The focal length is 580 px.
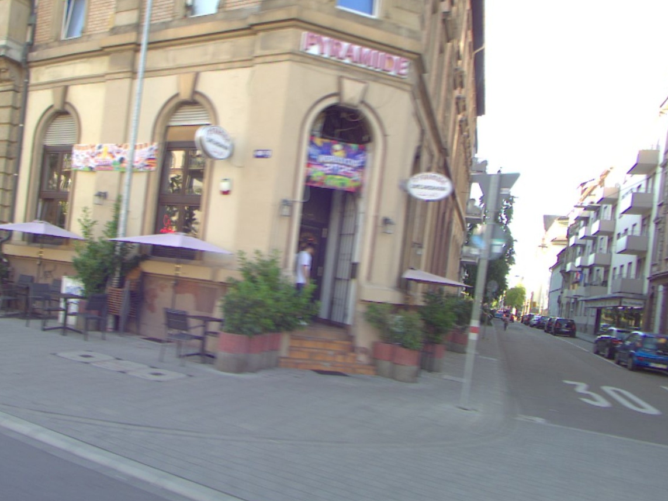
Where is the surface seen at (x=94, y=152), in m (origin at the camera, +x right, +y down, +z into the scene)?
(-5.60, -2.23, 12.99)

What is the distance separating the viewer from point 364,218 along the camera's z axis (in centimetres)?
1195

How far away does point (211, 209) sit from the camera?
11539 millimetres

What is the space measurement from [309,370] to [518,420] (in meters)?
3.56

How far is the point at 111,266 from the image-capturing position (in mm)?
11542

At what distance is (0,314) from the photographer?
40.9 ft

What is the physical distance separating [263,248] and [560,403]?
6.82m

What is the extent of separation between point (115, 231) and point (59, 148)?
3.36 metres

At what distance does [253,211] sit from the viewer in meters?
11.1

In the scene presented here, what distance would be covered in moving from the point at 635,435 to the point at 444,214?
14329mm

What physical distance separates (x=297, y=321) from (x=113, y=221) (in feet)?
17.0

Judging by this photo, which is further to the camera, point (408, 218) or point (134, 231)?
point (408, 218)

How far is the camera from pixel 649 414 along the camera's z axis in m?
12.3

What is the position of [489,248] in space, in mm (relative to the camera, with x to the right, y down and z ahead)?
(2428, -21, 9692)

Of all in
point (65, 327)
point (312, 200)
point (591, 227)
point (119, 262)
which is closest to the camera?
point (65, 327)

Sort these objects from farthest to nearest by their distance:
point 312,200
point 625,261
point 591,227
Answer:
point 591,227 > point 625,261 > point 312,200

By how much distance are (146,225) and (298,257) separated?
11.2 feet

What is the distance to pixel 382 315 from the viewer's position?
11.4 meters

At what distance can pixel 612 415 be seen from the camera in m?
11.6

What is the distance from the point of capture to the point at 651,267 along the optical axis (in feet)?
132

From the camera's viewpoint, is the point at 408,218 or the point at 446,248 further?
the point at 446,248

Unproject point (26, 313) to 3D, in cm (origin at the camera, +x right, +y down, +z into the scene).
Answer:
(-695, 134, 1216)
